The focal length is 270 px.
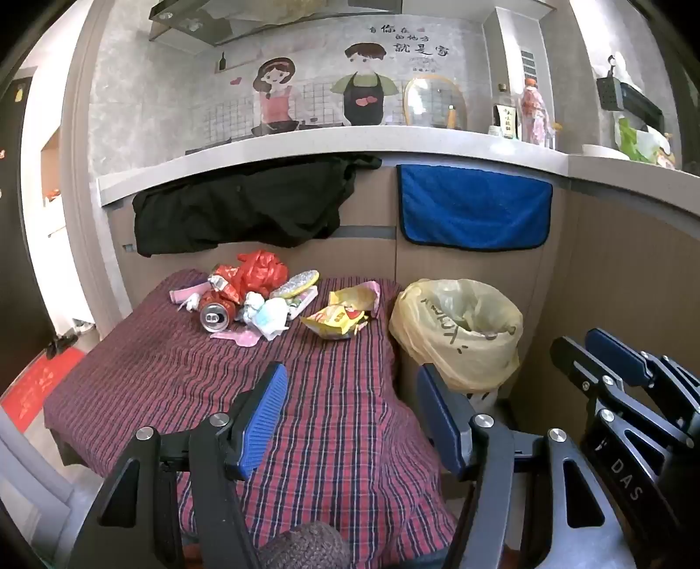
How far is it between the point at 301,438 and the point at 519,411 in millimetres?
728

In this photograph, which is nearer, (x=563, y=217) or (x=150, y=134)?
(x=563, y=217)

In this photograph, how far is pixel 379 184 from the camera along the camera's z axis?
513 millimetres

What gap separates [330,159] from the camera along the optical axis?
1.589ft

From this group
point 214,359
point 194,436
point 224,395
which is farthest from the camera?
point 214,359

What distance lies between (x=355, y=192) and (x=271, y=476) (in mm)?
509

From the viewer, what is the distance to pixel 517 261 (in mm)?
542

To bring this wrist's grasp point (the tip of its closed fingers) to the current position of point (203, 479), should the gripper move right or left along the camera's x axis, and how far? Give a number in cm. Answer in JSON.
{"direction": "left", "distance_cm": 3.7}

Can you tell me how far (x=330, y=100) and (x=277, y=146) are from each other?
0.65 metres

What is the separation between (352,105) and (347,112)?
0.134 ft

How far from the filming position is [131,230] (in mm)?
628

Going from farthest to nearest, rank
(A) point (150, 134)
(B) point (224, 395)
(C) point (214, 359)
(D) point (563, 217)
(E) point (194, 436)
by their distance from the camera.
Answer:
(A) point (150, 134), (D) point (563, 217), (C) point (214, 359), (B) point (224, 395), (E) point (194, 436)

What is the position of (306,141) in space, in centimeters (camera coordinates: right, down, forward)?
(-8.8, -30.7, 46.7)

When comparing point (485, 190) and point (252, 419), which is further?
point (485, 190)

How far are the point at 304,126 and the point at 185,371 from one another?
1028 mm

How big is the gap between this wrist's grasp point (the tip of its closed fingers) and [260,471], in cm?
18.5

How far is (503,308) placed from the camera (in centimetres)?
45.9

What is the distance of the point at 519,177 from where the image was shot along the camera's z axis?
0.45 metres

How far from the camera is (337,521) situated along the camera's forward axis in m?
0.17

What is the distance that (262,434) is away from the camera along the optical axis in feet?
0.27

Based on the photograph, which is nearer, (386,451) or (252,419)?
(252,419)

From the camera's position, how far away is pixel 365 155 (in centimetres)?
48.1

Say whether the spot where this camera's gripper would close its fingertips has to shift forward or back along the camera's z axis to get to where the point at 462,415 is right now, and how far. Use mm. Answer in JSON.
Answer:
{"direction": "back", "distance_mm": 54}

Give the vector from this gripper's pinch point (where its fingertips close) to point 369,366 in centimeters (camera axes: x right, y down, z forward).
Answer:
(2.6, 6.1, 22.8)

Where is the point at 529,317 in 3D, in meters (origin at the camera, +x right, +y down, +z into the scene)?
(0.478, 0.059, 0.603)

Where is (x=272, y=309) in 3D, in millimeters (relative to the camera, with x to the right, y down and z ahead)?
(-131, 22, 436)

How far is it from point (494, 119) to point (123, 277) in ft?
4.64
